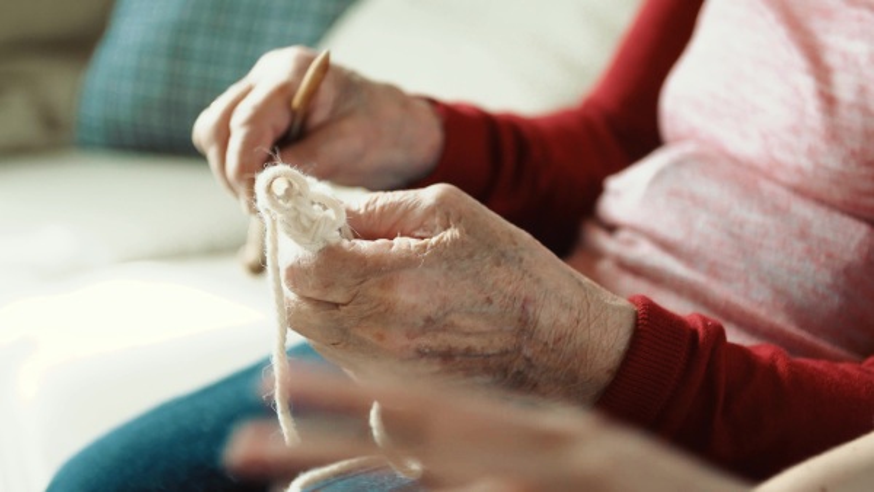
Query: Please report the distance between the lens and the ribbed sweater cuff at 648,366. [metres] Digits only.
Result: 0.560
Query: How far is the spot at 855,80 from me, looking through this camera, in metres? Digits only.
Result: 0.664
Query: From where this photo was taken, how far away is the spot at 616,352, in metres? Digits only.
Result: 0.564
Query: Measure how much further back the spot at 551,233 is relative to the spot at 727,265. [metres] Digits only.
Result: 0.133
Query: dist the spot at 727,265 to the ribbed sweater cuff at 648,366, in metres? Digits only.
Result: 0.139
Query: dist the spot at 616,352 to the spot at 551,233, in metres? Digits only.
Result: 0.256
